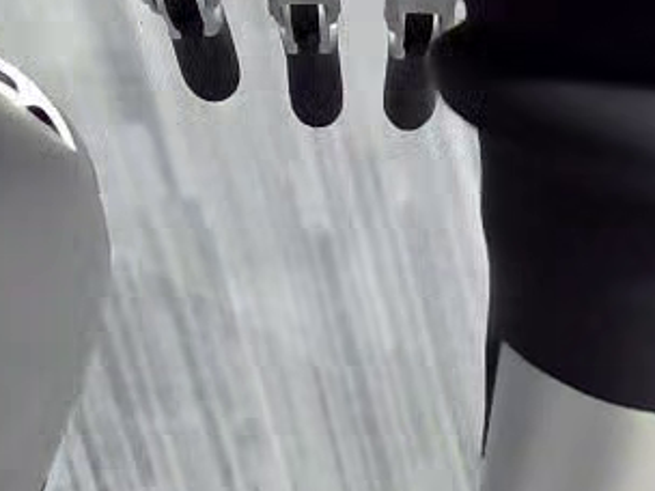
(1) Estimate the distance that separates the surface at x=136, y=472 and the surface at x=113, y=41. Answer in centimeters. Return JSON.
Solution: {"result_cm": 40.0}
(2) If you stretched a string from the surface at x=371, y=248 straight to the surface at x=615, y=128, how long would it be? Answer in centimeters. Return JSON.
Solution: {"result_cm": 70.0}
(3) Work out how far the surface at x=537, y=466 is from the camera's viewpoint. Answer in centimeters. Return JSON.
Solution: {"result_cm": 7.5}
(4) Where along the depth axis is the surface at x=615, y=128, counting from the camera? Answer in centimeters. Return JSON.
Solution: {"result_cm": 4.9}
